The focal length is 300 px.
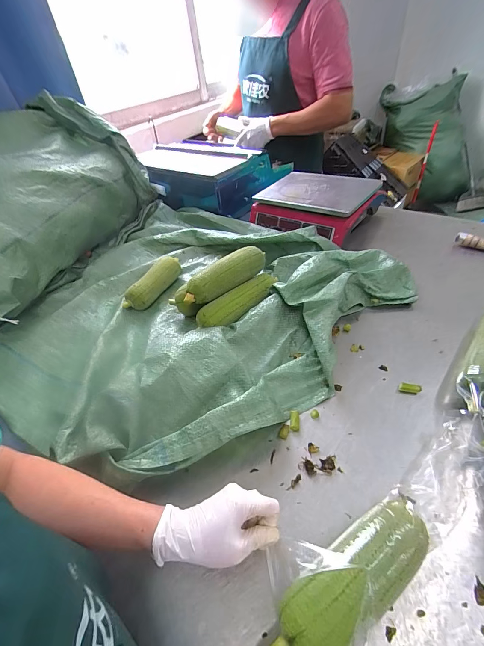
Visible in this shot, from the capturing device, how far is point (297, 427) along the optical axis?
44.4 cm

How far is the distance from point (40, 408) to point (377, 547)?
536 millimetres

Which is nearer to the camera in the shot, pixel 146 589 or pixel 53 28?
pixel 146 589

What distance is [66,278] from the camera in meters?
0.778

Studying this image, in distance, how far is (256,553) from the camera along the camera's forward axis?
344mm

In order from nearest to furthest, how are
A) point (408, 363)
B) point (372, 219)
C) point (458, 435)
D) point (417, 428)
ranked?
point (458, 435)
point (417, 428)
point (408, 363)
point (372, 219)

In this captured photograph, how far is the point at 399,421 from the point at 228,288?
374 mm

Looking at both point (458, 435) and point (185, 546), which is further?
point (458, 435)

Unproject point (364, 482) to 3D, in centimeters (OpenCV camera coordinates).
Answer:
(15.9, 20.8, 38.5)

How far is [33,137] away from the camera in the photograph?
35.06 inches

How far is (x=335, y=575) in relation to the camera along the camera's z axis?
27.6 cm

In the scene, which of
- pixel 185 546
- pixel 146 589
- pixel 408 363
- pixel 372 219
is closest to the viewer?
pixel 185 546

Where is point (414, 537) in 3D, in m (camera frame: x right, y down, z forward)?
(0.174, 0.215, 0.297)

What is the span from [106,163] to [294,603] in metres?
1.072

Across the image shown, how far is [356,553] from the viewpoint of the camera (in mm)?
287

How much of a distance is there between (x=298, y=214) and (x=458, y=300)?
42.5 cm

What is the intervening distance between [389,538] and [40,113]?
132.9cm

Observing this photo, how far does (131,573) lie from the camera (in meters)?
0.339

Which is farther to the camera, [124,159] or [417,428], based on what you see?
[124,159]

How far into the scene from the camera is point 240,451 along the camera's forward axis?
1.459 feet

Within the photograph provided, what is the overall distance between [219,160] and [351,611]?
1.119 metres

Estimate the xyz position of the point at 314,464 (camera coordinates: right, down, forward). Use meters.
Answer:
(0.098, 0.192, 0.401)

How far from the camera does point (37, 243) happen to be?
658 millimetres
